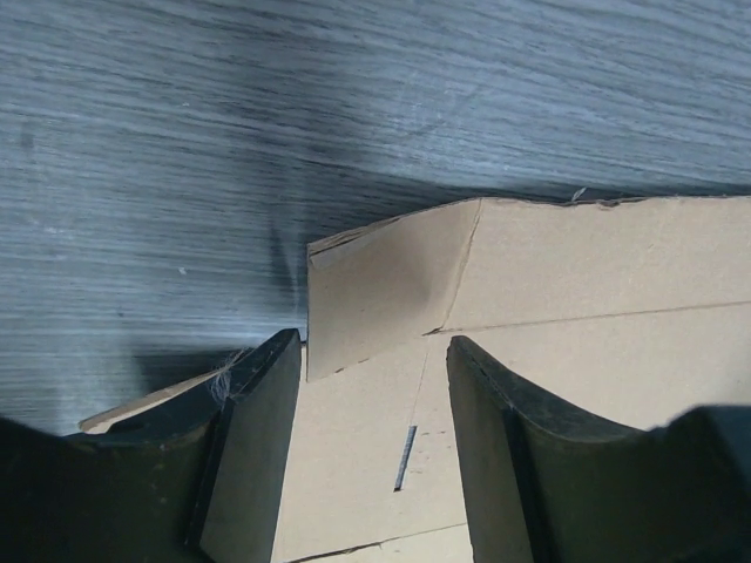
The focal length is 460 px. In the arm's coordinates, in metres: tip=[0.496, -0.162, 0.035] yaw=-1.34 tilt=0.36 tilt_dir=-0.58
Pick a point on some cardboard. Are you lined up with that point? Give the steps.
Cardboard: at (616, 305)
Where the gripper would land: (358, 306)
Error right in the picture ≈ 0.113 m
Error up in the picture ≈ -0.020 m
Picture right, in the arm's axes = (cos(yaw), sin(yaw)) = (cos(-1.34), sin(-1.34)) = (0.229, -0.973)
Picture up, in the arm's axes = (-sin(yaw), cos(yaw)) = (0.973, 0.229)
Move = error right × picture right + error up × picture up = 0.113 × (0.229, -0.973) + (-0.020) × (0.973, 0.229) = (0.006, -0.115) m
Target = tip + move = (0.496, -0.162) + (0.006, -0.115) = (0.502, -0.277) m
Distance to move = √(0.006² + (-0.115)²) = 0.115 m
Lined up (within 0.02 m)? 0.115 ≥ 0.02, so no
